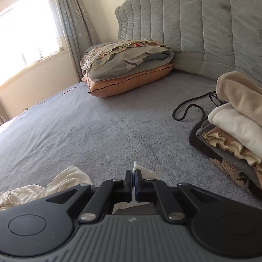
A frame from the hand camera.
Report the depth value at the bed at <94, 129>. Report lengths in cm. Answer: 45.1
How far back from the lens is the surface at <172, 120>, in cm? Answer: 37.3
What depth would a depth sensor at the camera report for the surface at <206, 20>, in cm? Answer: 39.6
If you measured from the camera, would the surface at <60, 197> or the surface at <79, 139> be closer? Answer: surface at <60, 197>
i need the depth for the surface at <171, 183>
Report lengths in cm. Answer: 22.5
